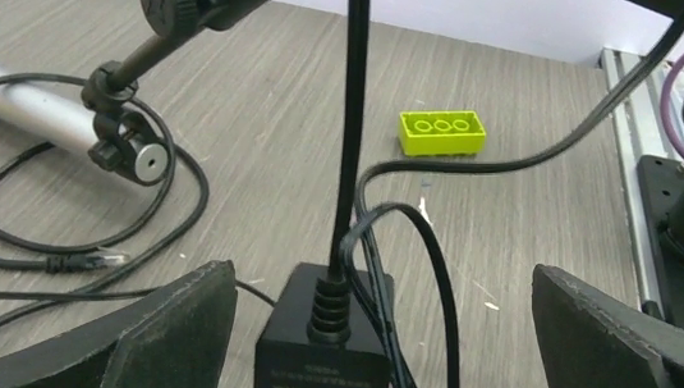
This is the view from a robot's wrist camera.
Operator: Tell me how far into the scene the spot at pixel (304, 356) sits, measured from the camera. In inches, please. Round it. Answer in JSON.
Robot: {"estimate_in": 5}
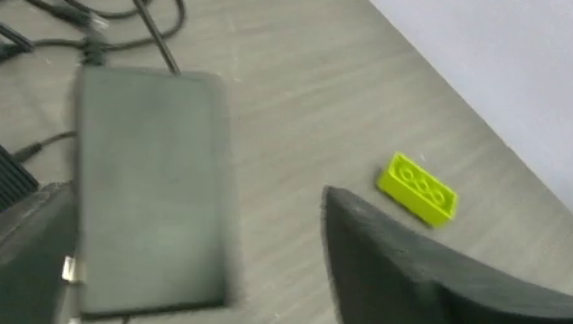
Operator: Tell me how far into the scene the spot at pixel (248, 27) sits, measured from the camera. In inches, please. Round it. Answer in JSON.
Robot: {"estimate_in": 22}
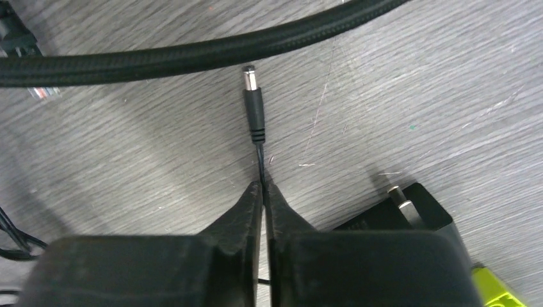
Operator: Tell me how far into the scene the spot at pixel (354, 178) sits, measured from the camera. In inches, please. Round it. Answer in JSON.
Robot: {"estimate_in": 6}
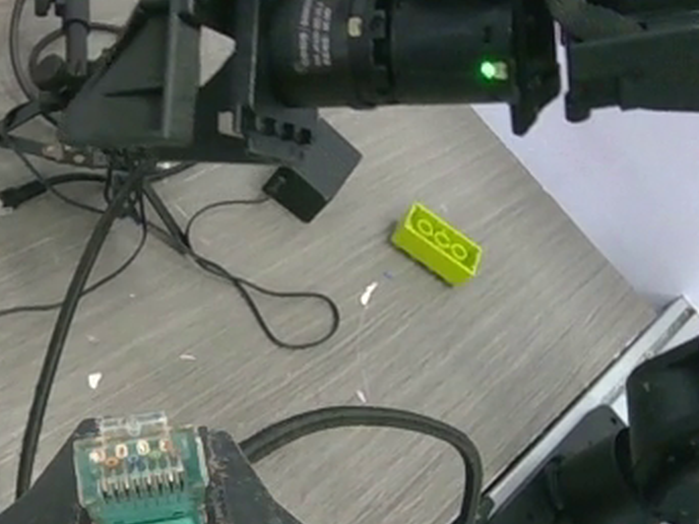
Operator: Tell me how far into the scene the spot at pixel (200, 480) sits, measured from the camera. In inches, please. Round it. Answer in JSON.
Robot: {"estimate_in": 4}
